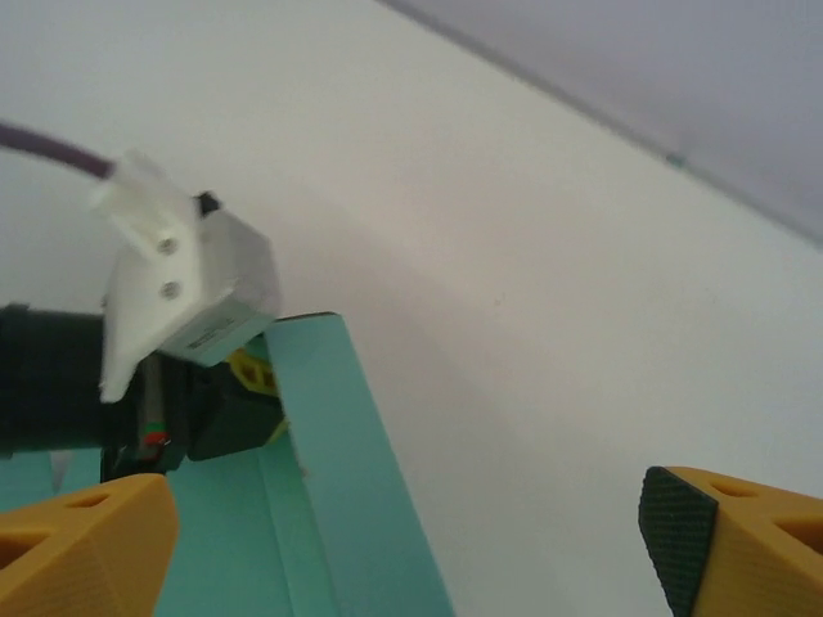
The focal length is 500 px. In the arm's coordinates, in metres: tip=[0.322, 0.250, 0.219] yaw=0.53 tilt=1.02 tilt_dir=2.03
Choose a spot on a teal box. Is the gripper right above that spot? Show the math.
Teal box: at (296, 514)
Spot straight below the gripper: (374, 576)
Error right in the image ≈ -0.043 m
Error up in the image ≈ 0.029 m
Image right, in the arm's axes = (cos(yaw), sin(yaw)) = (cos(0.53), sin(0.53)) = (0.863, 0.506)
Image up, in the arm's axes = (-sin(yaw), cos(yaw)) = (-0.506, 0.863)
Move = error right · image right + error up · image up = -0.043 · (0.863, 0.506) + 0.029 · (-0.506, 0.863) = (-0.052, 0.003) m
Goal = tip + move = (0.322, 0.250) + (-0.052, 0.003) = (0.270, 0.253) m
Distance to move = √((-0.052)² + 0.003²) = 0.052 m
Lined up (within 0.02 m)? 0.052 ≥ 0.02, so no
